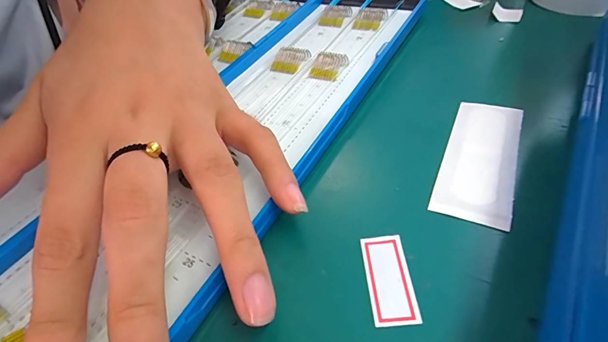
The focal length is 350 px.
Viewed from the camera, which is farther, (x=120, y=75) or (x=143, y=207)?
(x=120, y=75)

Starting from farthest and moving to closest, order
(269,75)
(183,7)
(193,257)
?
(269,75) > (183,7) > (193,257)

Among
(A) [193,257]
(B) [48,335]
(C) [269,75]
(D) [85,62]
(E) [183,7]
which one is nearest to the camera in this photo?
(B) [48,335]

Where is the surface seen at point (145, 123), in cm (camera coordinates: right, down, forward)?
(-6.3, -1.9, 14.1)

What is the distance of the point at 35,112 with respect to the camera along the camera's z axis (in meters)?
0.150

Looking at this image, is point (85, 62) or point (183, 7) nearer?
point (85, 62)

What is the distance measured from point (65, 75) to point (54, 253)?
8.3 centimetres

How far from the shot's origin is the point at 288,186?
135 mm

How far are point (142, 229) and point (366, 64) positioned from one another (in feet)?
0.554

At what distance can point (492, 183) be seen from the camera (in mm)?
150

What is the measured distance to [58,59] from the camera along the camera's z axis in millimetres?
157

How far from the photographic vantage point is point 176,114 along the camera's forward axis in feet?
0.481

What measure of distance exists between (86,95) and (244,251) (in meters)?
0.094

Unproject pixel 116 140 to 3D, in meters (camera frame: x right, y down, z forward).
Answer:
(-0.072, -0.012, 0.136)

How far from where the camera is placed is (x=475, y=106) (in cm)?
19.2

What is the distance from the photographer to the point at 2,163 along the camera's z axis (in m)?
0.138

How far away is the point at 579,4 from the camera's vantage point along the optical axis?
0.337 metres

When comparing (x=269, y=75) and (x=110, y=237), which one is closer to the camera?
(x=110, y=237)

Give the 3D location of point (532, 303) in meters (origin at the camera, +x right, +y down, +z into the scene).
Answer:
(0.072, 0.042, 0.111)

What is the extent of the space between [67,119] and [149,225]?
2.55 inches

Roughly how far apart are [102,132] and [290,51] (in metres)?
0.138

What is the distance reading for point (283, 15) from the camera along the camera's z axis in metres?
0.293

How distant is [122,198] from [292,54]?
161 mm
